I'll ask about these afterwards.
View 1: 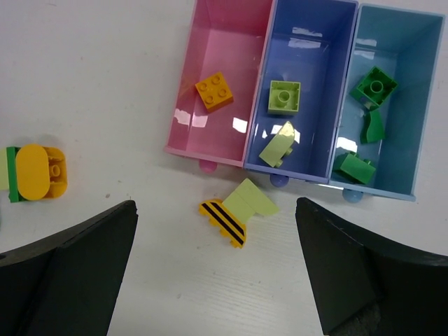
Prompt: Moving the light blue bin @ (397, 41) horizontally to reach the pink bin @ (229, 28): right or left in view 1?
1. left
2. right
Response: 1.

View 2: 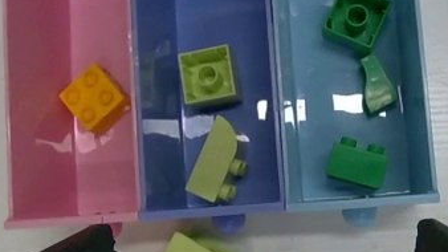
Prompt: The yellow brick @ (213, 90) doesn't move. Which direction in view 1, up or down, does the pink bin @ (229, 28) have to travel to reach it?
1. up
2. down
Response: 2.

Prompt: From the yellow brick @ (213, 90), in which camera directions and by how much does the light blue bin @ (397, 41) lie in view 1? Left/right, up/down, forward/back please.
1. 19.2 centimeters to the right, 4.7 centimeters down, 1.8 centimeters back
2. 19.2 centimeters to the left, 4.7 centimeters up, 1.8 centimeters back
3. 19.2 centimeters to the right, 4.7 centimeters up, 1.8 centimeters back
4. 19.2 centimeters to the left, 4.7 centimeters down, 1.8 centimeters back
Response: 3.

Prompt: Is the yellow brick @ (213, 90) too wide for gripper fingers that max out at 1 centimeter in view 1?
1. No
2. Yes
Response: 2.

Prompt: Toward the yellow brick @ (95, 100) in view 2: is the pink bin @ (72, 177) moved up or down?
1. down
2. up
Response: 2.

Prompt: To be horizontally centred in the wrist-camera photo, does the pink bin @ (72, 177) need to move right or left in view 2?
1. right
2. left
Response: 1.

